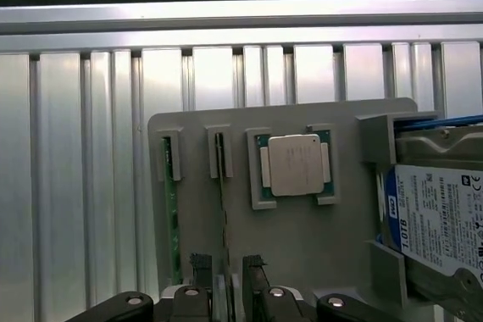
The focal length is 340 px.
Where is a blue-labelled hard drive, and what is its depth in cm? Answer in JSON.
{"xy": [441, 225], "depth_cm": 18.2}
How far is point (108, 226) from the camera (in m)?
0.256
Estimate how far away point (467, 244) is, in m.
0.164
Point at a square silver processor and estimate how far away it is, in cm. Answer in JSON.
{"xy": [296, 164], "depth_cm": 23.9}
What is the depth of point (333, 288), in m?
0.250
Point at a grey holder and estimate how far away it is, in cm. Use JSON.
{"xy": [305, 247], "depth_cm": 25.0}
